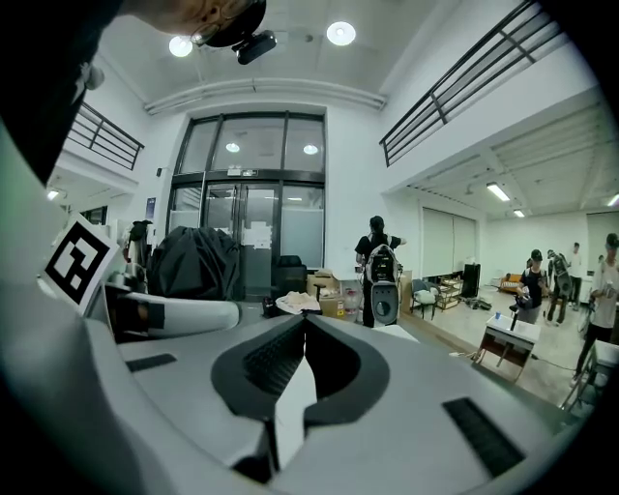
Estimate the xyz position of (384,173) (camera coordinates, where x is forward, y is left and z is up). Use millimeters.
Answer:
(2649, -1564, 1487)

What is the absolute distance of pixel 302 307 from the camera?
1598 mm

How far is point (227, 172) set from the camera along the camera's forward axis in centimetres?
263.3

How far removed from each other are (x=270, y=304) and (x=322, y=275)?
969mm

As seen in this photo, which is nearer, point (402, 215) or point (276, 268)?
point (276, 268)

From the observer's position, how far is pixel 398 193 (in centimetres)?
289.7

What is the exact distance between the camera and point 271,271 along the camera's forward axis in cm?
282.7

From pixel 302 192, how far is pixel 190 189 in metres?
2.547

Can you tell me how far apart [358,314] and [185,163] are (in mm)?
4906

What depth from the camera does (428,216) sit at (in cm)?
315.8

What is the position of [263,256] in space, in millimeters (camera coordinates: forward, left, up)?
(2808, 897, -228)

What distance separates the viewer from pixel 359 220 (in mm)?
2769

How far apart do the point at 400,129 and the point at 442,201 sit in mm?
2356

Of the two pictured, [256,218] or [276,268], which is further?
[256,218]

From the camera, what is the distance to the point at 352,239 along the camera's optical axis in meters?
2.750

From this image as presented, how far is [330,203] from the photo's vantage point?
2.722 m

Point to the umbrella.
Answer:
(192, 260)

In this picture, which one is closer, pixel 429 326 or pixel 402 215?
pixel 429 326
